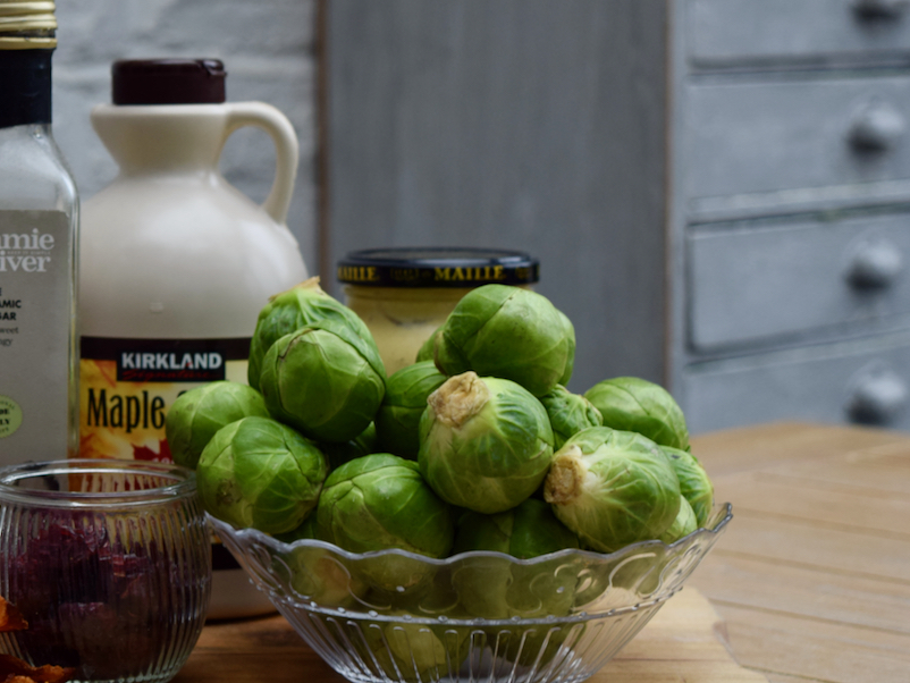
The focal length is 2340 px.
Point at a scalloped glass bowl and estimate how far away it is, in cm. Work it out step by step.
Pixel: (436, 621)
Edges: (278, 608), (680, 587)
Span in the image = √((680 - 278)² + (608 - 587)²) = 403 px
Actual span ≈ 14.9 cm
Distance from the camera = focal length · actual span / span in the image = 2340 · 14.9 / 403 = 86.5 cm
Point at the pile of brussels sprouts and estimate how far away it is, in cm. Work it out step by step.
Pixel: (437, 446)
Edges: (171, 420), (707, 475)
Span in the image = √((707 - 171)² + (475 - 420)²) = 539 px
Actual span ≈ 20.1 cm
Distance from the camera = focal length · actual span / span in the image = 2340 · 20.1 / 539 = 87.3 cm
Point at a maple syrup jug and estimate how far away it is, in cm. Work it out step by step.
Pixel: (178, 264)
Edges: (183, 59), (209, 613)
Span in the image = √((209 - 183)² + (613 - 59)²) = 555 px
Actual span ≈ 23.7 cm
Distance from the camera = focal length · actual span / span in the image = 2340 · 23.7 / 555 = 99.9 cm
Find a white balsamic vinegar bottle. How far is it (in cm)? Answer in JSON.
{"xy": [2, 264], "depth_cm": 93.2}
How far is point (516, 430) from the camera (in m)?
0.832
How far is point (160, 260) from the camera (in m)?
0.993
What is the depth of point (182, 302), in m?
0.989
